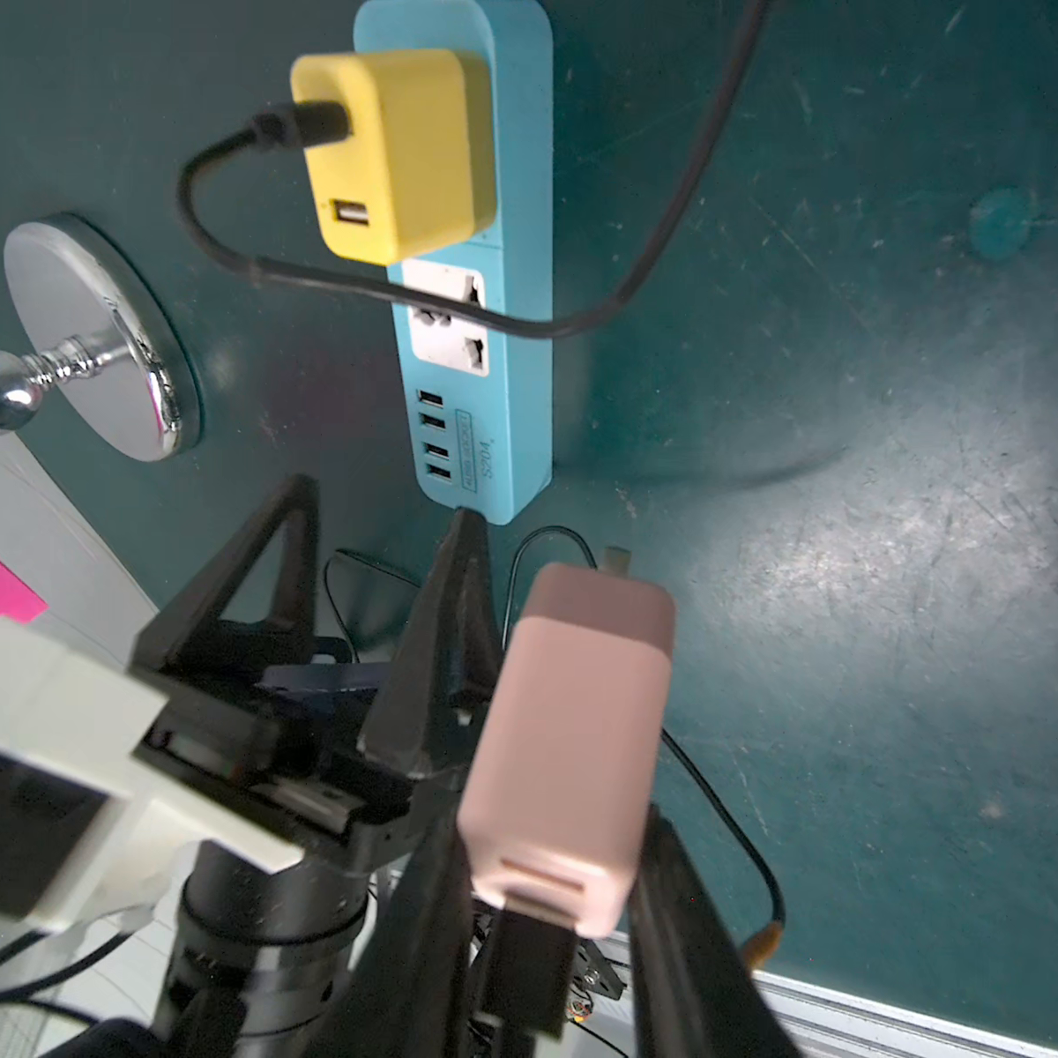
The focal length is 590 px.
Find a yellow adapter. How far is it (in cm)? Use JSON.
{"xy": [403, 182], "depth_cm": 14.0}
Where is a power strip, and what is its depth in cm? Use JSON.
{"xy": [479, 376], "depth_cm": 19.8}
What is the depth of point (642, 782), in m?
0.08
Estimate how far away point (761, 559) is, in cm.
21.9
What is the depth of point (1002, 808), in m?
0.22
